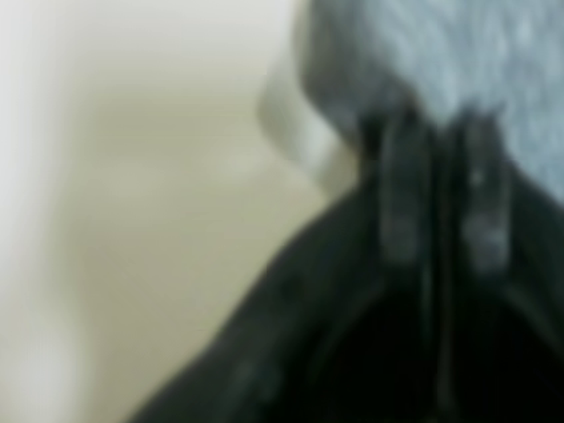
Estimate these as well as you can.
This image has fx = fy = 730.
If you measured straight from the point at (266, 143) to the point at (335, 279) with a ruler, what would you get in cm?
Answer: about 4.9 cm
If you measured straight from the point at (275, 319) to the point at (283, 18) with a ruler, what would you get in cm?
Answer: about 6.1 cm
If you measured straight from the point at (254, 84) to the point at (243, 364) with a ruler, what would you get in cm?
Answer: about 6.3 cm
What distance separates the point at (275, 319) from the camera in cm?
Answer: about 8.0 cm
Estimate the camera's range to the point at (243, 364). Measure in cm.
Answer: about 7.5 cm
